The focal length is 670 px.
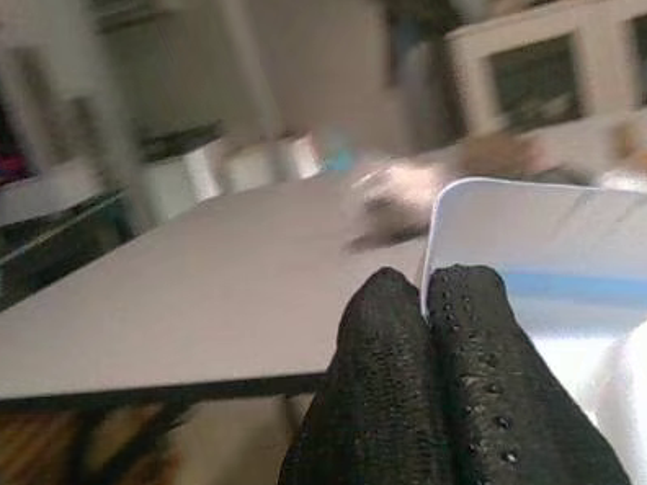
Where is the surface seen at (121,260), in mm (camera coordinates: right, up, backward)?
(-257, -23, -871)

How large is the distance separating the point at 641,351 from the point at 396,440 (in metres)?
0.08

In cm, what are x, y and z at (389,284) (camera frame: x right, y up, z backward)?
(0.9, -0.6, -9.0)

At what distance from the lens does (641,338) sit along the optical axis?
12.1 centimetres

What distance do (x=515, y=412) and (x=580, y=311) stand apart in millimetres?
83

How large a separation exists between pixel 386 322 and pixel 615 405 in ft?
0.20

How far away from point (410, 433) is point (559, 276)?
84mm

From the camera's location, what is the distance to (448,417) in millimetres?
64

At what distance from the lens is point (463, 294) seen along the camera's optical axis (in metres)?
0.08

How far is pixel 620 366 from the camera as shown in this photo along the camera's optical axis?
0.392 ft

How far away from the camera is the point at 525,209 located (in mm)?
120

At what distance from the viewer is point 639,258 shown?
5.26 inches

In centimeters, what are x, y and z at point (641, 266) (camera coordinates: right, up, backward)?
(6.7, -0.5, -13.6)

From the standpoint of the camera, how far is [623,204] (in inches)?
4.81

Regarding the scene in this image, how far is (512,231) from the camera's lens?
122mm

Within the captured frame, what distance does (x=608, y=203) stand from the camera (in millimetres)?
122
